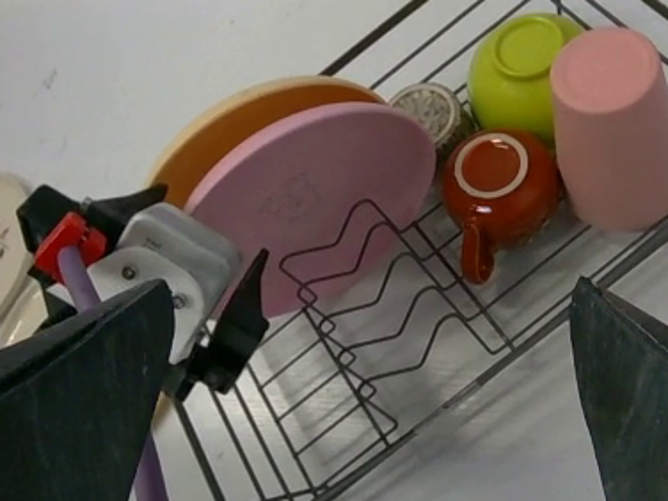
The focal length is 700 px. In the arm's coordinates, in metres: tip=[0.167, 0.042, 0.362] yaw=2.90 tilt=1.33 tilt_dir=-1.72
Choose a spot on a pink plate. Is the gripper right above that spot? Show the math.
Pink plate: at (281, 198)
Going straight down, the gripper lands at: (578, 459)
Offset right in the image ≈ -0.157 m
Offset up in the image ≈ 0.155 m
Image right, in the arm's axes = (cos(yaw), sin(yaw)) = (cos(2.90), sin(2.90)) = (-0.971, 0.239)
Image up, in the arm's axes = (-sin(yaw), cos(yaw)) = (-0.239, -0.971)
Move = offset right × image right + offset up × image up = -0.157 × (-0.971, 0.239) + 0.155 × (-0.239, -0.971) = (0.115, -0.188) m
New position = tip + move = (0.167, 0.042) + (0.115, -0.188) = (0.282, -0.146) m
Distance to move = √(0.115² + (-0.188)²) = 0.220 m
Lined up (within 0.02 m)? 0.220 ≥ 0.02, so no
